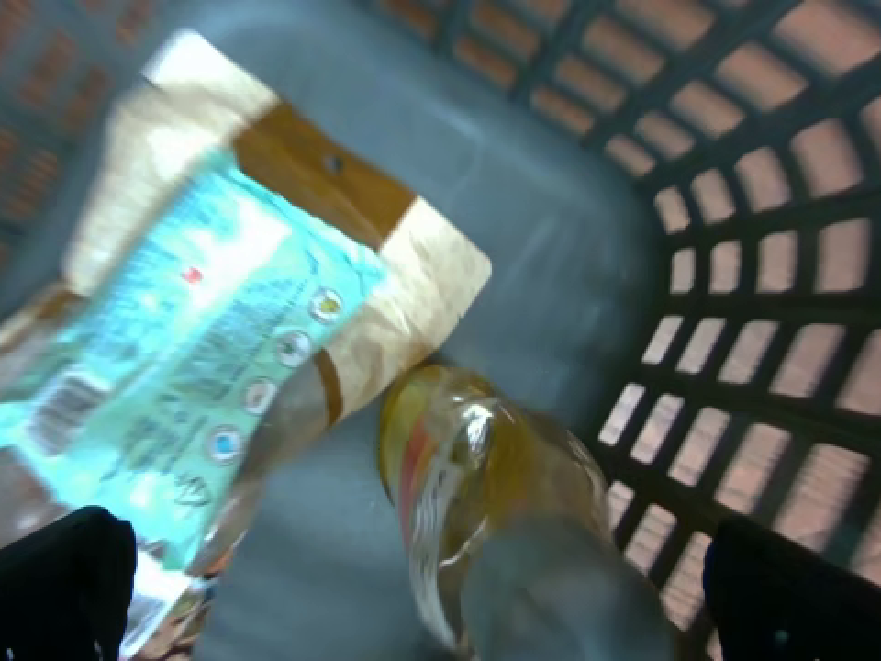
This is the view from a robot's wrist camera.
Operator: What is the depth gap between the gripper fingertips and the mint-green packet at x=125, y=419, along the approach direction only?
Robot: About 85 mm
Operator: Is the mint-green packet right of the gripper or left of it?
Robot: Left
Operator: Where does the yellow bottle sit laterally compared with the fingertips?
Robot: Right: 19 mm
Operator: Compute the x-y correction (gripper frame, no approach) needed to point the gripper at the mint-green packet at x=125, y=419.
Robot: Left: 89 mm; down: 35 mm
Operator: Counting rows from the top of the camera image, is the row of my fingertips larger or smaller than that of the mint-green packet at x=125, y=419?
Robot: Larger
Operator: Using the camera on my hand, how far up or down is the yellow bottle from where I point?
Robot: Down: 5 mm
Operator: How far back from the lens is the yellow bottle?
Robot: About 93 mm
